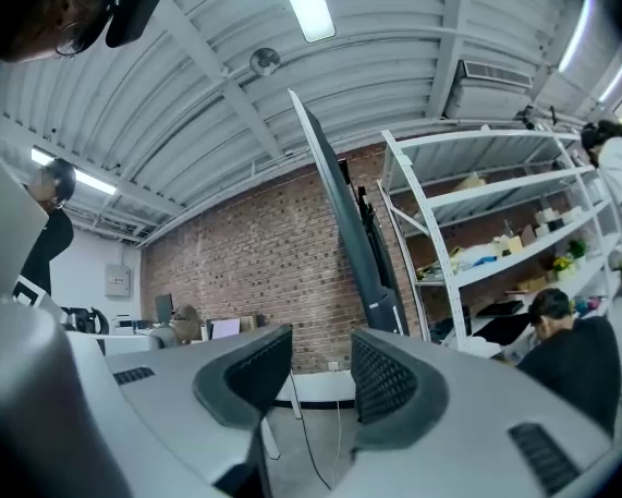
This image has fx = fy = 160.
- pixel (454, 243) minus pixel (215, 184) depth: -1.06 metres
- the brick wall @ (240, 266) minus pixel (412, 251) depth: 0.52 metres
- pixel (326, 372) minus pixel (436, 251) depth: 0.58 metres
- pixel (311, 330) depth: 1.35 metres
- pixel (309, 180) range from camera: 1.66 metres
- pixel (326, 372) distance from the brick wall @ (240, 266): 1.36 metres
